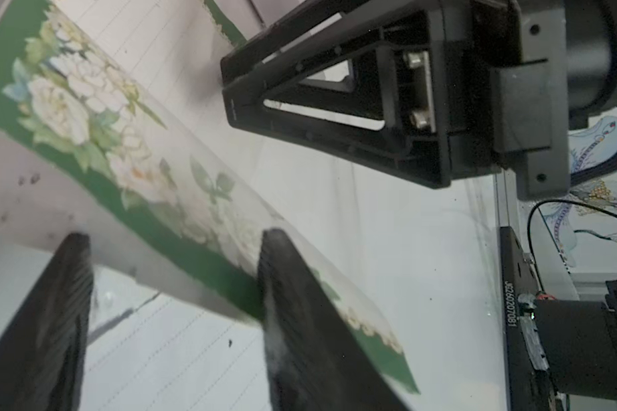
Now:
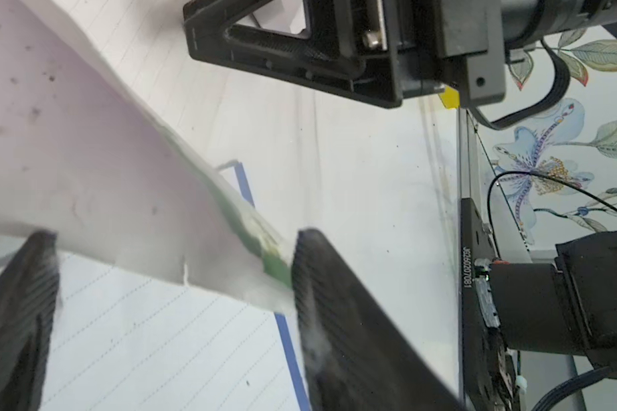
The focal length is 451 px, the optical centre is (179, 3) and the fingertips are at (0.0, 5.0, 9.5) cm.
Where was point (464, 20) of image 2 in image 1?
[525, 115]
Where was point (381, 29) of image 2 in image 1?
[430, 110]
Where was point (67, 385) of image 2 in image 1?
out of view
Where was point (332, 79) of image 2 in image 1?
[376, 156]
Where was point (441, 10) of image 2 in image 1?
[500, 104]
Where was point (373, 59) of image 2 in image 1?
[421, 141]
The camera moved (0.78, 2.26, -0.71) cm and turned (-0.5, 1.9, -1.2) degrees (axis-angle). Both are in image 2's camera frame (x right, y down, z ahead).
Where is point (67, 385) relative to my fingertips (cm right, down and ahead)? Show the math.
In image 1: out of view, so can't triangulate
Depth by eye: about 12.3 cm
Right of the camera: about -3.1 cm
Down from the camera: about 9.8 cm
Offset = (right, down, depth) - fingertips = (-3.1, 9.8, 12.3) - (0.0, 5.0, 9.5) = (-3.1, 4.8, 2.8) cm
Would closing now pinch that exact spot? no
